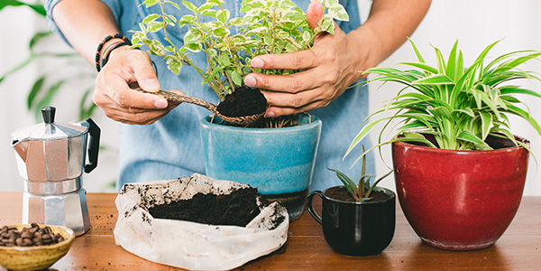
(1) How wide is the black mug at (356, 223), for grasping purposes?
Solution: Around 10.5 cm.
(2) How about the aluminum espresso maker at (56, 170), does it exceed 25 cm across? True or false?
Solution: False.
(3) Please identify which of the beaded bracelet at (102, 45) and the soil in sack at (213, 208) is nearest the camera.
Solution: The soil in sack.
(4) What length does the blue ceramic pot at (264, 158) have?
Solution: Around 16.1 cm.
(5) The beaded bracelet at (102, 45) and the aluminum espresso maker at (56, 170): distance?
Solution: Around 28.5 cm.
(6) Work out how far the black mug at (356, 223) is from the camera's viewpoint.
Solution: Around 87.2 cm.
(7) What's the 3D distance the black mug at (356, 223) to the soil in sack at (213, 208)?
Solution: Around 18.7 cm.
